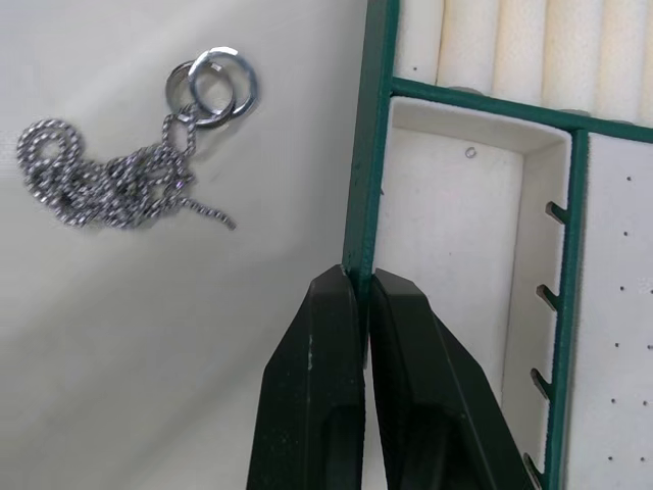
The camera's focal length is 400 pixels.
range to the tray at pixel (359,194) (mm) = 99
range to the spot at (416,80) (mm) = 102
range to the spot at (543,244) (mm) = 114
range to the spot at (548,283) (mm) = 111
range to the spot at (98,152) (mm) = 125
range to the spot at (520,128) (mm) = 109
